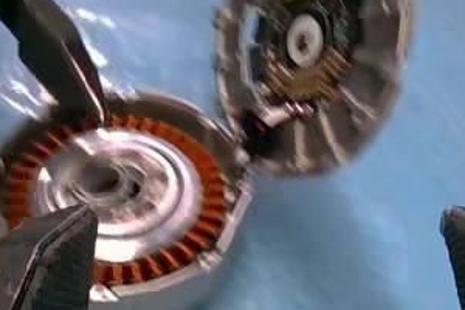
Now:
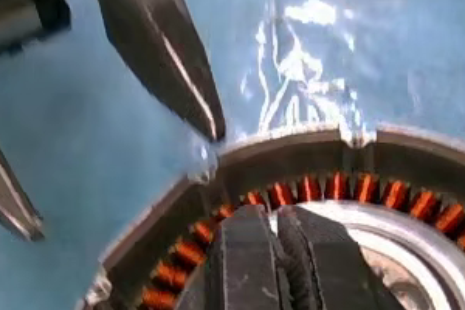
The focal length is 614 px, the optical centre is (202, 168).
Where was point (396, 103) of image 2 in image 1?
[152, 79]
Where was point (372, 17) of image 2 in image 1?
[135, 28]
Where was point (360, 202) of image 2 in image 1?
[131, 131]
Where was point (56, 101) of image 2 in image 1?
out of view
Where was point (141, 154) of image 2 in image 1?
out of view
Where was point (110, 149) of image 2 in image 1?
out of view
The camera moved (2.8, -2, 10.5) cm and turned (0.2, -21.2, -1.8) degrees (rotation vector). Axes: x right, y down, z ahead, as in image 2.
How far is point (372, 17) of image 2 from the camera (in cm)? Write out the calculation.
Match in image 1: (135, 28)
Lens distortion: small
With the camera's turn undone = (135, 28) rotated by (-0.2, 21.2, 1.8) degrees = (371, 28)
Parallax in y = 28 − 17 = 11 px
Pixels from centre = 28 − 168 = -140 px
Depth = (focal length × move down − pixels from centre × move ahead) ÷ parallax = (614 × (-2) − (-140) × 10.5) ÷ 11 = (-1228 − (-1470)) ÷ 11 = 242 ÷ 11 = 22.0 cm
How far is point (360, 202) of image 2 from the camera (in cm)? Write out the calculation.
Match in image 1: (131, 131)
Lens distortion: small
With the camera's turn undone = (131, 131) rotated by (-0.2, 21.2, 1.8) degrees = (363, 134)
Parallax in y = 134 − 202 = -68 px
Pixels from centre = 134 − 168 = -34 px
Depth = (focal length × move down − pixels from centre × move ahead) ÷ parallax = (614 × (-2) − (-34) × 10.5) ÷ (-68) = (-1228 − (-357)) ÷ (-68) = -871 ÷ (-68) = 12.8 cm
